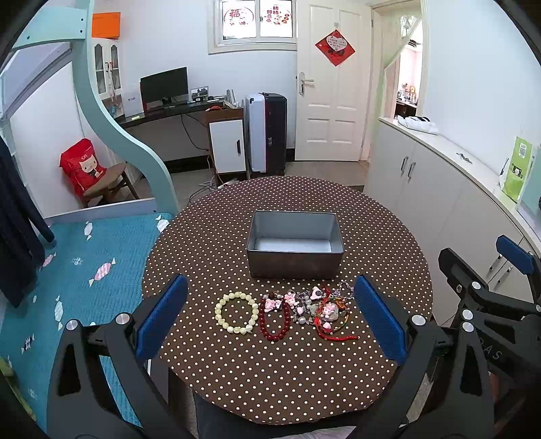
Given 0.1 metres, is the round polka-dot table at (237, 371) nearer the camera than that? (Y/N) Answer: N.
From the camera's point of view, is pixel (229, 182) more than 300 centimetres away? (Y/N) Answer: N.
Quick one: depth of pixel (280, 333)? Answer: Roughly 25.8 centimetres from the viewpoint.
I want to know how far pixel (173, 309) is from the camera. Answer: 8.7 centimetres.
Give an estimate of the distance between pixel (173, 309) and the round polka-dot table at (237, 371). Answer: It comes to 20.2 centimetres.
